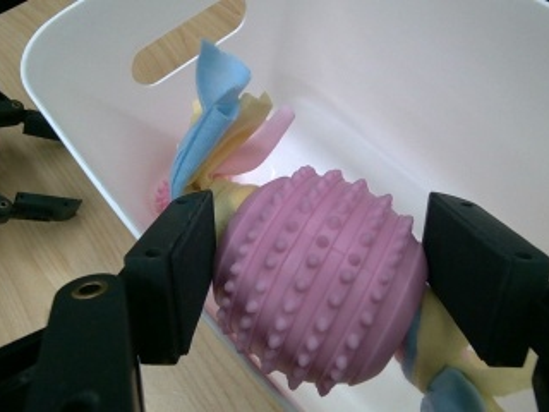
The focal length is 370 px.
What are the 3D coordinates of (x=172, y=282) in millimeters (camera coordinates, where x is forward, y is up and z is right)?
(70, -14, -19)

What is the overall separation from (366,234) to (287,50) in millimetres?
228

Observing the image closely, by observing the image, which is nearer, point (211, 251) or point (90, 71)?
point (211, 251)

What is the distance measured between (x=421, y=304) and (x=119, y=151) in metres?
0.187

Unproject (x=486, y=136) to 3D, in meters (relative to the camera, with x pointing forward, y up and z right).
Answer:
(0.209, 0.040, 0.122)

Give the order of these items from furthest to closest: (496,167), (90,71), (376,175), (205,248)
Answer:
(376,175), (496,167), (90,71), (205,248)

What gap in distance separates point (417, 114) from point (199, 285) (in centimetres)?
20.6

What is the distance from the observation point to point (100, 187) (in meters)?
0.126

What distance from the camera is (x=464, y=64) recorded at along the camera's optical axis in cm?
19.5

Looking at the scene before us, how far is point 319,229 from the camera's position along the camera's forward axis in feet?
0.286

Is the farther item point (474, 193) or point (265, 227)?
point (474, 193)

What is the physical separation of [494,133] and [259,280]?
18.3 centimetres

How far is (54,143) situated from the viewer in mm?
323

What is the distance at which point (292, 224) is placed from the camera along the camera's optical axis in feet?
0.288

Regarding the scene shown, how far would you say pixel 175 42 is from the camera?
0.362 m

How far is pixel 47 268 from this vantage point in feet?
0.903

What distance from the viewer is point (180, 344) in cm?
7.4

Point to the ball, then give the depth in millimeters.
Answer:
(321, 278), 83 millimeters
